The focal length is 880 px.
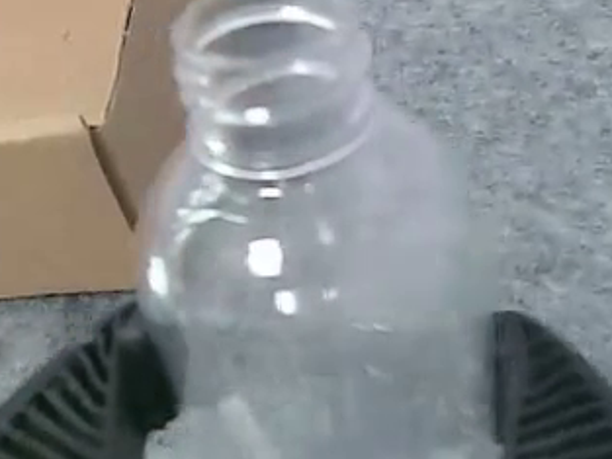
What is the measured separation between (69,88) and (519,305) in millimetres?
141

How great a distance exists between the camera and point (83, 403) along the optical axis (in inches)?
4.11

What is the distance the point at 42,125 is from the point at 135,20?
44 millimetres

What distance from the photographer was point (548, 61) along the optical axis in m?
0.23

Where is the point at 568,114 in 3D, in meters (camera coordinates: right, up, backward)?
(0.066, 0.029, -0.222)

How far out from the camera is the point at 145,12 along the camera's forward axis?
0.20 m

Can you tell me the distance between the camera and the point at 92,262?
190mm

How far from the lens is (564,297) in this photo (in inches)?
7.53

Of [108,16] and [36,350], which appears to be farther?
[108,16]

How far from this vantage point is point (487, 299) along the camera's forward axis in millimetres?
194

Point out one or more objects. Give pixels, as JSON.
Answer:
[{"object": "uncapped clear bottle", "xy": [300, 270]}]

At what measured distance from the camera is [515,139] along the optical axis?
0.721ft

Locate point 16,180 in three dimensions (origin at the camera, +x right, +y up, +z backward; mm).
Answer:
(-54, 9, -165)

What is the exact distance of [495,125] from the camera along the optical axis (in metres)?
0.22

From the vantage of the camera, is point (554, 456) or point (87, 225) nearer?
point (554, 456)

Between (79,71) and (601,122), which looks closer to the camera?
(601,122)

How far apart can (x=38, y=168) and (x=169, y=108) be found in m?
0.05
